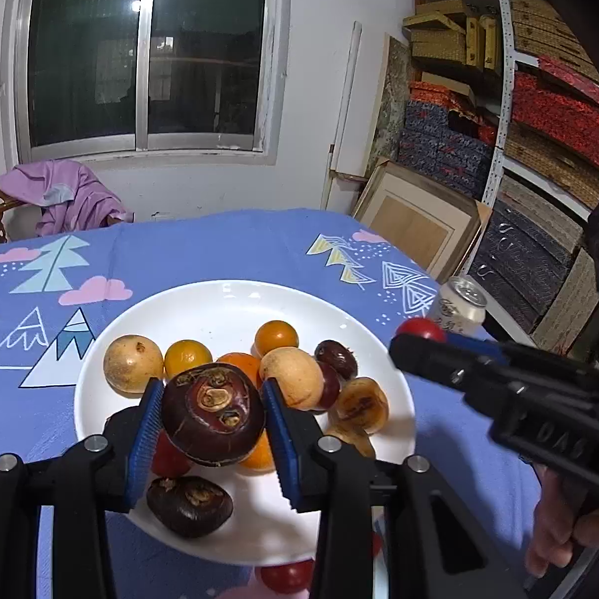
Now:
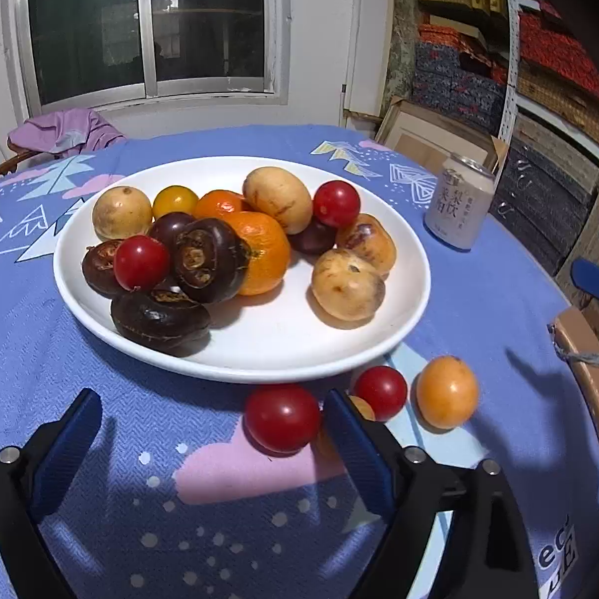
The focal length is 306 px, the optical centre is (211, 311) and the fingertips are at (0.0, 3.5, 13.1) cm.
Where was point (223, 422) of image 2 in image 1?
[241, 571]
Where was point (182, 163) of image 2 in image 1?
[187, 292]
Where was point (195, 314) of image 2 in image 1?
[222, 510]
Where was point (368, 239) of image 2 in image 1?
[367, 412]
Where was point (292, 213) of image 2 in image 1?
[306, 403]
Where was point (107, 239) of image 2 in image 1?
[121, 392]
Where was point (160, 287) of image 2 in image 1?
[188, 477]
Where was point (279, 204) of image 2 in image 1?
[296, 397]
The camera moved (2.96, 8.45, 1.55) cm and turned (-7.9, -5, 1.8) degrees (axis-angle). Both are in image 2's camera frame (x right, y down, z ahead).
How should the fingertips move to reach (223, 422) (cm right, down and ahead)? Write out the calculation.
In image 1: (241, 571)
Lens distortion: too large to triangulate
Depth ≈ 13.6 cm
Right of the camera ≈ 0.5 cm
Down from the camera ≈ 5.2 cm
Offset = (right, down, depth) - fingertips = (0.5, 5.2, 13.6) - (0.0, 3.5, 13.1) = (0.5, 1.7, 0.5) cm
Would closing now pinch that exact spot? maybe
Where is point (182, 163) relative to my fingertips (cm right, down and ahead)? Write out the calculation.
In image 1: (187, 292)
Lens distortion: too large to triangulate
Depth ≈ 27.5 cm
Right of the camera ≈ -2.9 cm
Down from the camera ≈ -14.6 cm
Offset = (right, down, depth) - fingertips = (-2.9, -14.6, 27.5) - (0.0, 3.5, 13.1) = (-2.9, -18.1, 14.4) cm
Would closing now pinch that exact spot? no
